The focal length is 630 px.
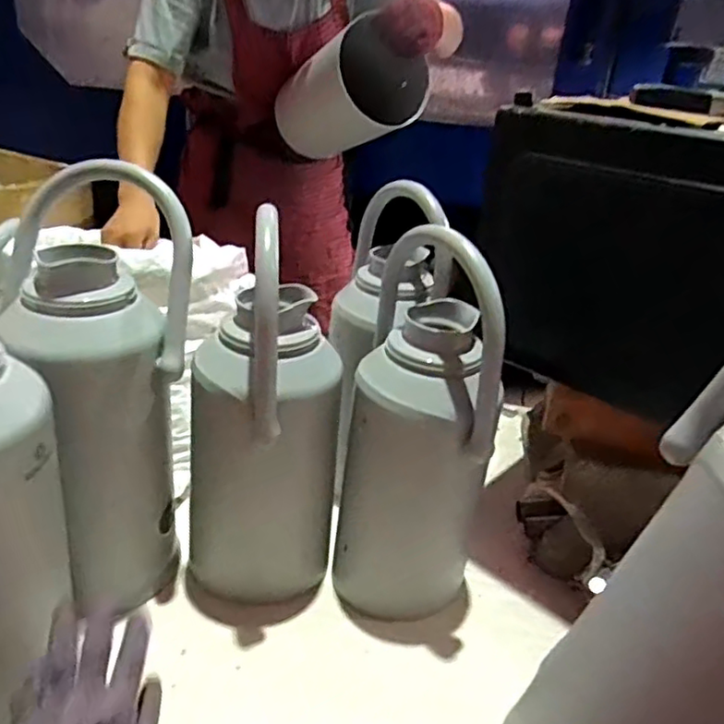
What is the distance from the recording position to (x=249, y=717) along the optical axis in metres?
0.606

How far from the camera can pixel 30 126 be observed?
180.4cm

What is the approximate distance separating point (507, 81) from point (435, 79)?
0.205 metres

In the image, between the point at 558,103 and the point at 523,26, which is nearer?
the point at 558,103

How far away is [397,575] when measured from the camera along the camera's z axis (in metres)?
0.765

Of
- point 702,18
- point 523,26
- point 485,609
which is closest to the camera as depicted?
point 485,609

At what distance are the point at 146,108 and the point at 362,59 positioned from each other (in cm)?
37.4

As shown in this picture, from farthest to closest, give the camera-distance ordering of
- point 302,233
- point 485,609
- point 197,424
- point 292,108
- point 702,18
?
point 702,18, point 302,233, point 292,108, point 485,609, point 197,424

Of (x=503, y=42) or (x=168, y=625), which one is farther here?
(x=503, y=42)

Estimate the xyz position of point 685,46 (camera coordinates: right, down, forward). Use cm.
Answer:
(79.0, -77.0, 154.4)

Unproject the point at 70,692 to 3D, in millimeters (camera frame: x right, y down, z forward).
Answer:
(-212, 240, 461)

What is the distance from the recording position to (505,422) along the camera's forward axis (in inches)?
46.37

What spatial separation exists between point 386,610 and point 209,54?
0.988 m

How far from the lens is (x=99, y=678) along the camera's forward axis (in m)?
0.480

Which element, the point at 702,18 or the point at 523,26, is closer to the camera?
the point at 702,18

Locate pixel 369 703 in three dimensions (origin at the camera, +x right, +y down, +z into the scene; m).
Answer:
(0.008, 0.335, 0.622)

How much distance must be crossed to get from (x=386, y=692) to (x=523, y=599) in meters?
0.230

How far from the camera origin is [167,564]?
0.746 metres

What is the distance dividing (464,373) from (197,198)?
0.893m

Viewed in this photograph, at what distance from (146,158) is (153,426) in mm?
581

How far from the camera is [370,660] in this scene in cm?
66.6

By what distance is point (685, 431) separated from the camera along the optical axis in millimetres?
357

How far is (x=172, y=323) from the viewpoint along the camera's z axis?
629mm
